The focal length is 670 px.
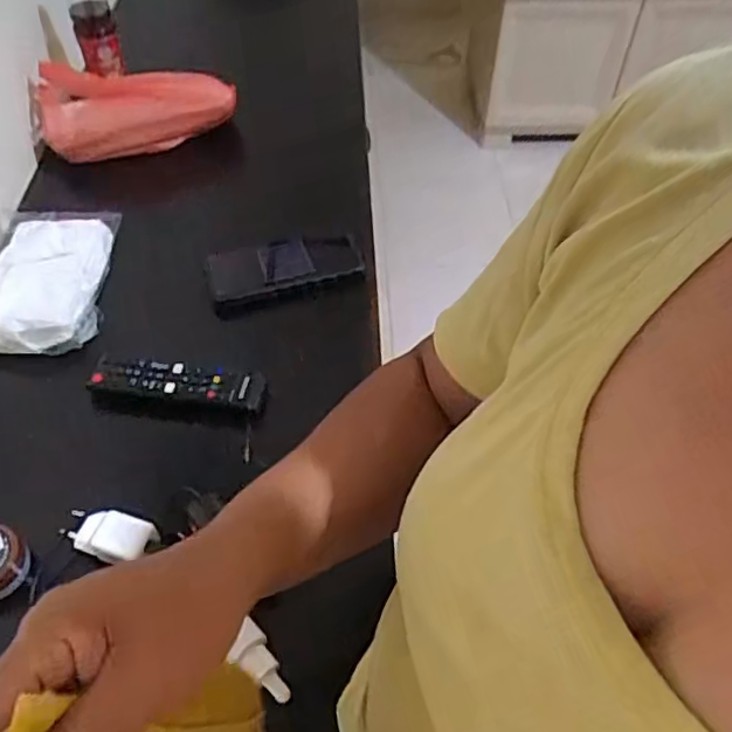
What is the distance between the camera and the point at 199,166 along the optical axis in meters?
1.04

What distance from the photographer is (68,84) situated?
0.86 metres

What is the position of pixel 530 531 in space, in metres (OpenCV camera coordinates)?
(0.055, 0.055, 0.224)

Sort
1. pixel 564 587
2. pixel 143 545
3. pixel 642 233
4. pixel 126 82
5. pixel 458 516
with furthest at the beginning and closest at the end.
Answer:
1. pixel 126 82
2. pixel 143 545
3. pixel 458 516
4. pixel 642 233
5. pixel 564 587

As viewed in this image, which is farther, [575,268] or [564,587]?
[575,268]

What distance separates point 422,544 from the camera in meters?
0.28

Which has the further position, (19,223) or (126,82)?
(126,82)

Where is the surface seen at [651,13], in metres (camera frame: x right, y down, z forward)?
(0.949, -1.171, 2.218)

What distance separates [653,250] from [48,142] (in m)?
0.85

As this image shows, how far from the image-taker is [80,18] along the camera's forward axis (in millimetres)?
893

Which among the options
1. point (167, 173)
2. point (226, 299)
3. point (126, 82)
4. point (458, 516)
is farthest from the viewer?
point (167, 173)

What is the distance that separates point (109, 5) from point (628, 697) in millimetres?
1019

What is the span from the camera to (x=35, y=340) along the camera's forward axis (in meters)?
0.66

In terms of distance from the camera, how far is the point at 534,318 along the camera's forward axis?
0.27 meters

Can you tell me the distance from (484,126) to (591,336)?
7.894ft

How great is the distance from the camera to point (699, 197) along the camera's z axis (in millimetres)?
221

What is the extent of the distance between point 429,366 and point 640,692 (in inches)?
9.85

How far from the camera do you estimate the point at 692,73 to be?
24.6 centimetres

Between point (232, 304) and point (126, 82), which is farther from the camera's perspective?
point (126, 82)

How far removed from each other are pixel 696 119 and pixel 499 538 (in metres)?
0.16

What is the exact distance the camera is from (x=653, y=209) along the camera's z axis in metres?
0.23

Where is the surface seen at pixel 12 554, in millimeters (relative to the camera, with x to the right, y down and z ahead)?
(-283, 151, 529)

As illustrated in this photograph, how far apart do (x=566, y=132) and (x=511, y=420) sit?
258.9cm
